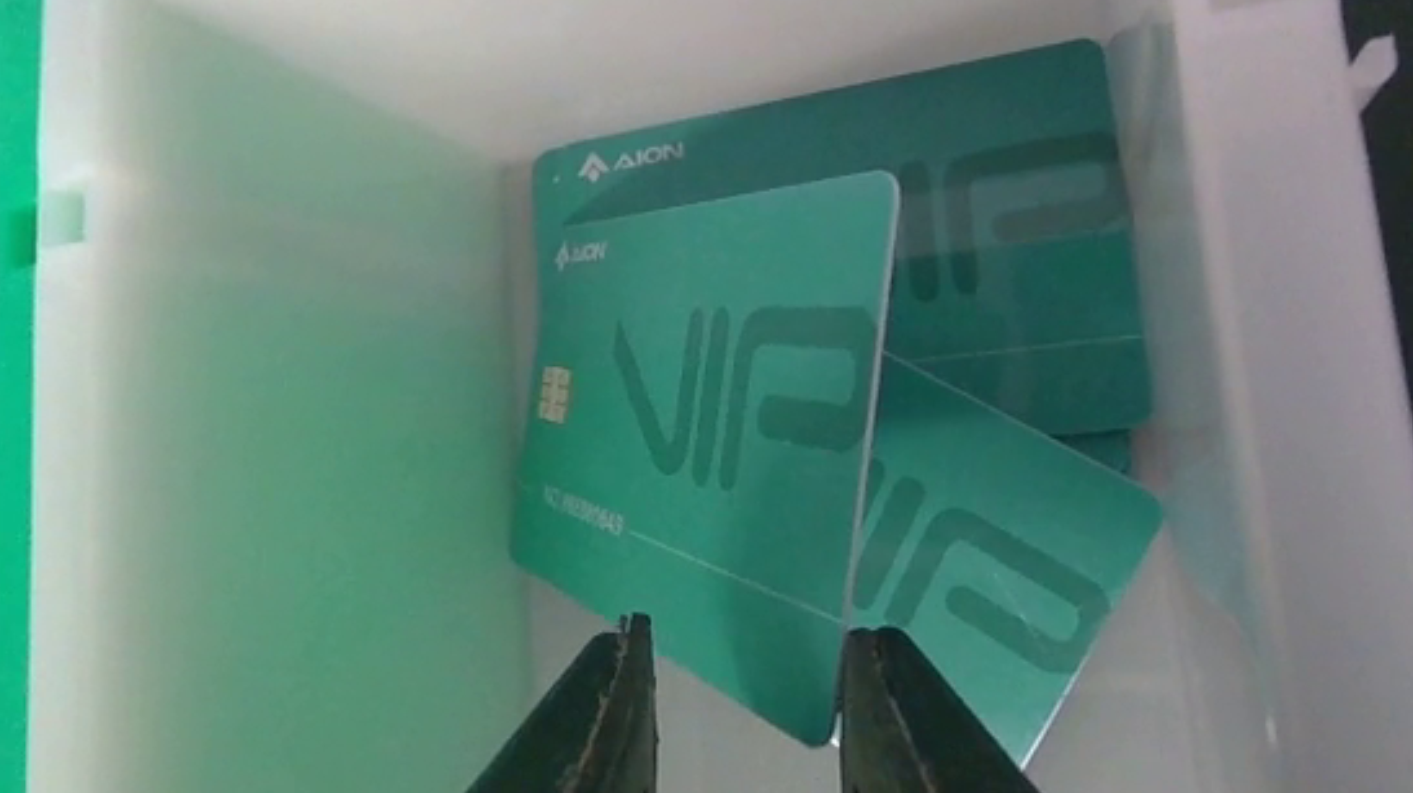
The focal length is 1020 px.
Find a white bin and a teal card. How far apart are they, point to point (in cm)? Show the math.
White bin: at (324, 34), depth ~ 12.2 cm
Teal card: at (709, 357), depth ~ 12.4 cm
Difference across the image ~ 6.1 cm
Depth difference = 12.4 - 12.2 = 0.2 cm
Straight-line distance = sqrt(difference across the image**2 + depth difference**2) = sqrt(6.1**2 + 0.2**2) = 6.1 cm
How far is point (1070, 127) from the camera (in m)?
0.141
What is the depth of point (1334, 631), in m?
0.062
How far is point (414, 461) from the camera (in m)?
0.143
